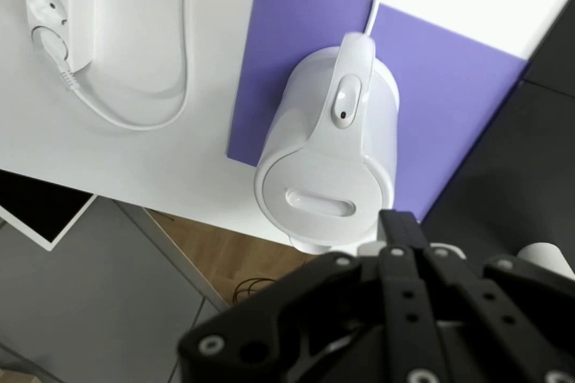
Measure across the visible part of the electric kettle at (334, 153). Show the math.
Actual size ~ 18.9 cm
Endpoints: (306, 242), (372, 39)
Apparent size = sqrt((372 - 306)**2 + (242 - 39)**2) = 213 px
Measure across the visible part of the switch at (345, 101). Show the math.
Actual size ~ 4.0 cm
Endpoints: (339, 127), (353, 74)
Apparent size = sqrt((353 - 339)**2 + (127 - 74)**2) = 55 px
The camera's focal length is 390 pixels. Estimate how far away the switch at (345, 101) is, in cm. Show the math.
Depth = focal length * actual size / apparent size = 390 * 4.0 / 55 = 28.4 cm
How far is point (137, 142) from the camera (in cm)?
55.5
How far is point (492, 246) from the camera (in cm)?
58.8
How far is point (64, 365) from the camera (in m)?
1.239
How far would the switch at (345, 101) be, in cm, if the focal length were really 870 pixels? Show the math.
Depth = focal length * actual size / apparent size = 870 * 4.0 / 55 = 63.3 cm
